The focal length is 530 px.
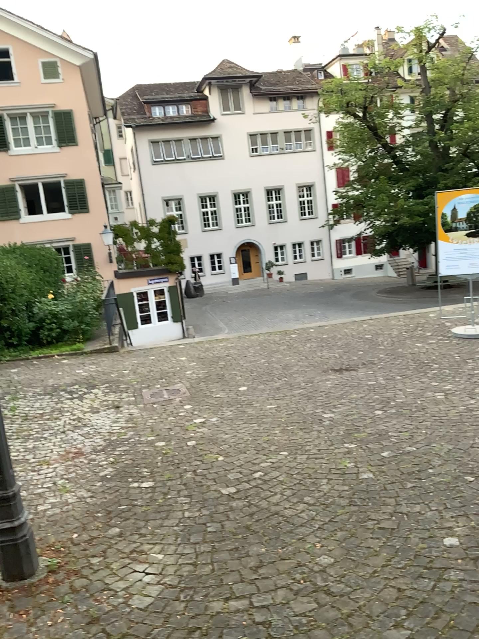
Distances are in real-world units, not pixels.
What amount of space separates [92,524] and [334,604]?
171cm

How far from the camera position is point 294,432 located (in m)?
4.80

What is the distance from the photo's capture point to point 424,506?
10.4 ft

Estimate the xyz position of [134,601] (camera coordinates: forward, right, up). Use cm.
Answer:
(257, -51, -137)

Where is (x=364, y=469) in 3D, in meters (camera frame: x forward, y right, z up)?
(3.82, 0.89, -1.09)

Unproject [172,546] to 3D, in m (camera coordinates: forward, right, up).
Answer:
(3.05, -0.39, -1.31)

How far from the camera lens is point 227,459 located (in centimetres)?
432

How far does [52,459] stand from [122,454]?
0.65 meters

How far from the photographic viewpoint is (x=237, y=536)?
3.09m

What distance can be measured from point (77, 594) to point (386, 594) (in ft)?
4.96

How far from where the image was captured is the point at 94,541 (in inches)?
126

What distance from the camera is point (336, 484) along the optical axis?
3639 mm

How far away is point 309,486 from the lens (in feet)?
12.0

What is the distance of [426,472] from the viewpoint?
364 centimetres

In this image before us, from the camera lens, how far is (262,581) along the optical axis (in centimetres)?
264
